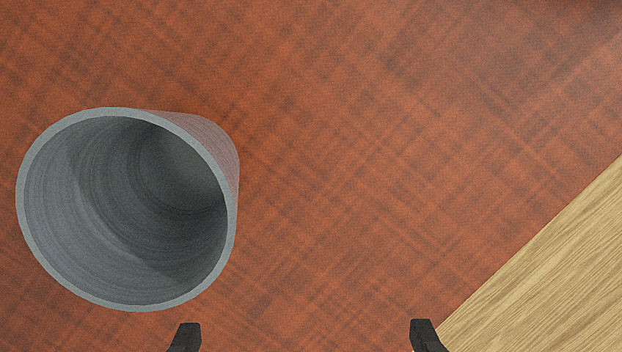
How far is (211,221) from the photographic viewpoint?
0.201m

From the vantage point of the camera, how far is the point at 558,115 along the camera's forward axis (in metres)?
0.211

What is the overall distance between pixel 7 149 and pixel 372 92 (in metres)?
0.197

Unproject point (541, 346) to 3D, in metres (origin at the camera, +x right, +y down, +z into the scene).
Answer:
(0.587, 0.434, 1.027)

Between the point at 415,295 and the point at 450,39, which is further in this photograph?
the point at 415,295

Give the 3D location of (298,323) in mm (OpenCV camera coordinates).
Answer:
(-8, 90, 246)

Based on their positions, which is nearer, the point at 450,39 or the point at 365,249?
the point at 450,39

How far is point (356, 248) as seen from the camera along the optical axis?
232mm

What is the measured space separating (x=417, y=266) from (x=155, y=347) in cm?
16.9

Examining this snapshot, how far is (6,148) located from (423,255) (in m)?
0.237

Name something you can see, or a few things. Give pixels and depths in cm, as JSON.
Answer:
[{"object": "cup", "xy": [130, 205], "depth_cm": 20.1}]

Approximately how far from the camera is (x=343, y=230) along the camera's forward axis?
229 millimetres

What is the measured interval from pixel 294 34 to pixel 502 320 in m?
1.034

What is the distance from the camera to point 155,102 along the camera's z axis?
0.210m

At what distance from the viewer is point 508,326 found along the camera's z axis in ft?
3.316

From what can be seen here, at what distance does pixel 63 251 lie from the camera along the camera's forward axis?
0.158m

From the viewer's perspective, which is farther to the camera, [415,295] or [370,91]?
[415,295]

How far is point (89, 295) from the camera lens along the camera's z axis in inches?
6.10
